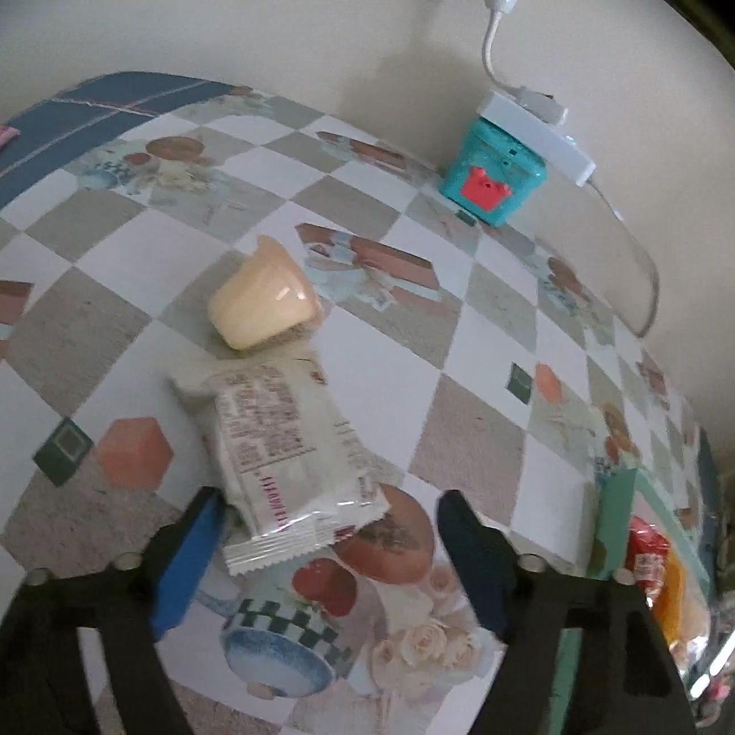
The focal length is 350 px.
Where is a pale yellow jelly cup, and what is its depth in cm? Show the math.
Location: (263, 306)
Edges: (220, 335), (302, 269)
Size in the image = √((302 - 220)² + (335 - 269)²) = 105 px
Real size ≈ 4.1 cm
Distance = focal length · real size / size in the image = 350 · 4.1 / 105 = 13.7 cm
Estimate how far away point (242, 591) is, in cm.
10.7
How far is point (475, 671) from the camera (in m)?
0.113
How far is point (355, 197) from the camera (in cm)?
22.3
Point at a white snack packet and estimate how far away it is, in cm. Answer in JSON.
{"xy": [289, 447], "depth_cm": 11.6}
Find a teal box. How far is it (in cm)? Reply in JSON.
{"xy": [492, 170], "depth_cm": 22.7}
